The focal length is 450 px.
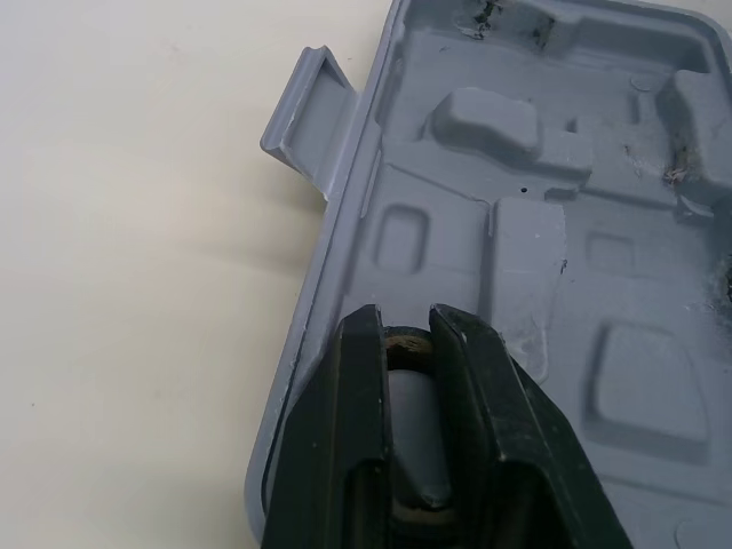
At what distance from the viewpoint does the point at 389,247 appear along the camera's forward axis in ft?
0.387

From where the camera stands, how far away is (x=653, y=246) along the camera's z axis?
5.03 inches

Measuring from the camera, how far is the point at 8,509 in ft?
0.310

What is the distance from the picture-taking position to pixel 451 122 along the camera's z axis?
13.7 cm

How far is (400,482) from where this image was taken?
81mm

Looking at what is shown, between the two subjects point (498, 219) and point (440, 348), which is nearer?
point (440, 348)

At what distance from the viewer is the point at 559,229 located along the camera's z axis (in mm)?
118

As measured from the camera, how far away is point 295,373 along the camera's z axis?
0.298ft

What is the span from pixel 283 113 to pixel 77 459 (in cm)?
9.3

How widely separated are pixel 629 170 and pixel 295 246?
4.22 inches

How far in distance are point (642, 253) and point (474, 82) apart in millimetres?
81

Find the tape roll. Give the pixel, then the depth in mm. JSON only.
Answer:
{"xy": [410, 435], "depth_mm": 89}

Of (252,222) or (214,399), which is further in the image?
(252,222)

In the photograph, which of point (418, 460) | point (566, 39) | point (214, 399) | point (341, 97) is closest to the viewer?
point (418, 460)

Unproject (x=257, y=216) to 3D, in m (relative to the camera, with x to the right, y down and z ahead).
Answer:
(-0.033, -0.017, 0.133)

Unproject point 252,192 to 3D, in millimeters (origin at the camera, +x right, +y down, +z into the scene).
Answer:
(-36, -25, 137)

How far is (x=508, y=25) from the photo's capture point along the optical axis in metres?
0.173

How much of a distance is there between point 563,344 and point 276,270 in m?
0.077
